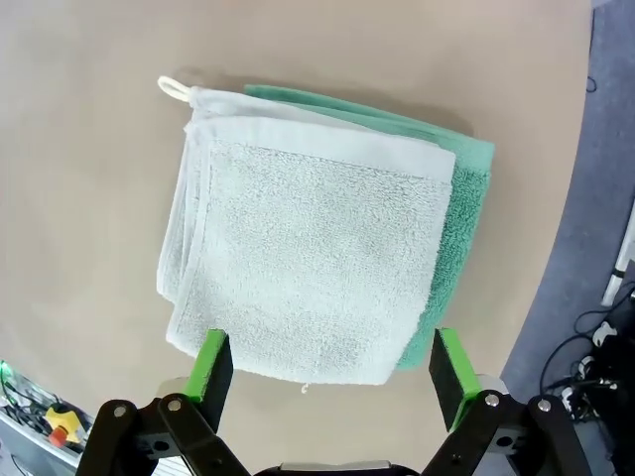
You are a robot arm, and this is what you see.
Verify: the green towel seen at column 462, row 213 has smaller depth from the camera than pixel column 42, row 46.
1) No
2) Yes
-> 2) Yes
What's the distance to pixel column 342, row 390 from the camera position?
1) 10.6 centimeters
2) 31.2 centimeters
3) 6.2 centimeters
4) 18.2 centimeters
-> 2) 31.2 centimeters
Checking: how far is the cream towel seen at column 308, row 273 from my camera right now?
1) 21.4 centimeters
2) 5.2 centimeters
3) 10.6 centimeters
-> 1) 21.4 centimeters
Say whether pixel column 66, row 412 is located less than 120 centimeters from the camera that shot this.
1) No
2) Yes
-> 2) Yes
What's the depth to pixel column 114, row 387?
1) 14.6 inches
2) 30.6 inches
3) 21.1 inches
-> 1) 14.6 inches
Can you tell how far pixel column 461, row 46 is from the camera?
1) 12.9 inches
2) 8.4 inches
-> 2) 8.4 inches
